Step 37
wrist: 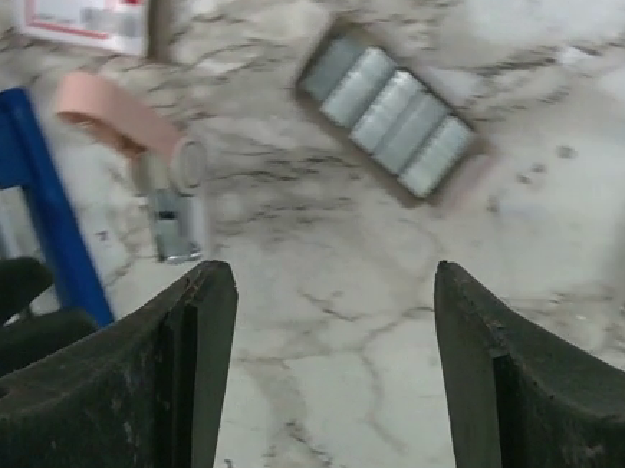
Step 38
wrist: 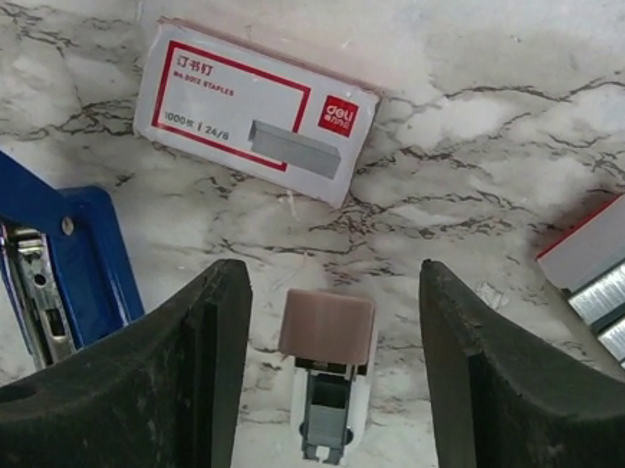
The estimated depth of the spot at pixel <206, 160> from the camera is 21.0 centimetres.
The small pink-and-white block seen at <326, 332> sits 14.7 centimetres from the camera.
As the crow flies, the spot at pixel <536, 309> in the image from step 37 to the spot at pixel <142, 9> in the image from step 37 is 20.9 centimetres.
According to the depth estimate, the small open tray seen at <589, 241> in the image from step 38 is 18.6 centimetres from the camera.
